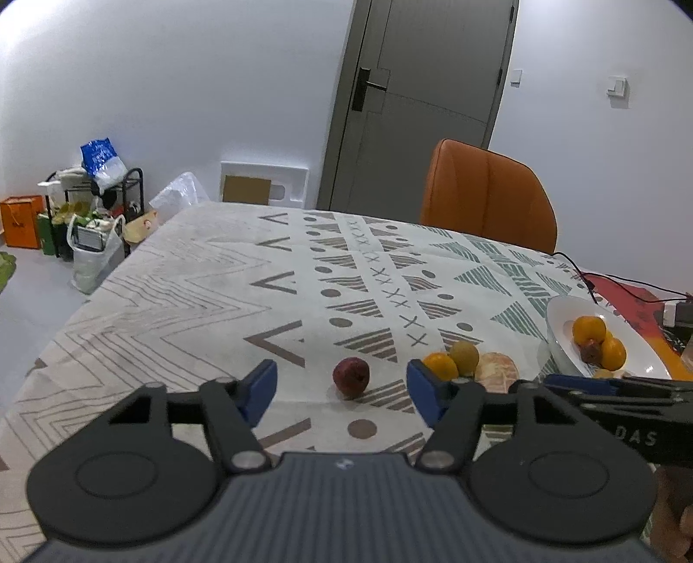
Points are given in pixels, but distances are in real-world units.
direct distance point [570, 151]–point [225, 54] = 163.8 centimeters.
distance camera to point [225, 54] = 119.1 centimeters.
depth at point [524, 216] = 80.6 centimeters.
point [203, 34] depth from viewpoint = 110.5 centimeters.
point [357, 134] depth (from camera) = 150.9 centimeters.
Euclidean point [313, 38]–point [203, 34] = 55.8 centimeters.
